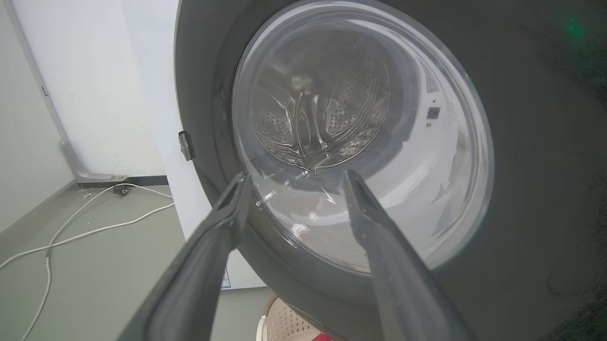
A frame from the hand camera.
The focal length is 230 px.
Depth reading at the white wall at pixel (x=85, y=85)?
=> roughly 0.864m
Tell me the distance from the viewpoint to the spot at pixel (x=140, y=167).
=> roughly 1.046m
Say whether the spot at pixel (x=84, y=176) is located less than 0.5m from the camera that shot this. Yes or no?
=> no
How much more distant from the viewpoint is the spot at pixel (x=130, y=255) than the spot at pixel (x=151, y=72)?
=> roughly 0.393m
